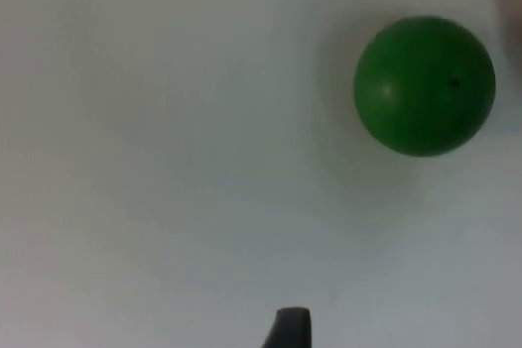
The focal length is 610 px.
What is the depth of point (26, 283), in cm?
20.7
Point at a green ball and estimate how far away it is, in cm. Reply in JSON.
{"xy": [426, 85], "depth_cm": 17.8}
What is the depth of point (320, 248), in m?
0.22
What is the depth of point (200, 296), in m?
0.21
